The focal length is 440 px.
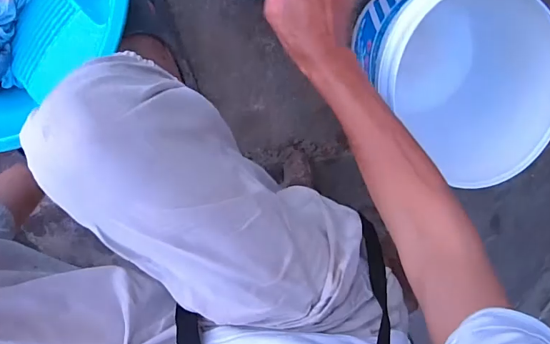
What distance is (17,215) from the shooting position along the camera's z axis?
0.513 m

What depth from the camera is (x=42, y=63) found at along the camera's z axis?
0.539m

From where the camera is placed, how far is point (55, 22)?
0.520 m

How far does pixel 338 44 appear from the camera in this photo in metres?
0.409

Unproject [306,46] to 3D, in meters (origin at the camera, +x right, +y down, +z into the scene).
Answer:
(0.032, -0.118, 0.405)

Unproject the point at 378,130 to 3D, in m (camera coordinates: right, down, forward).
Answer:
(0.093, -0.036, 0.386)

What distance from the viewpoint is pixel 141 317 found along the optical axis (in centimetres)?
45.8

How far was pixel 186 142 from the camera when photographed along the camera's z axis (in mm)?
314

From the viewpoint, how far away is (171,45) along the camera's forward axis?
2.159ft

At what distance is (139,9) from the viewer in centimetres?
61.8

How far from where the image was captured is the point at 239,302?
1.247ft
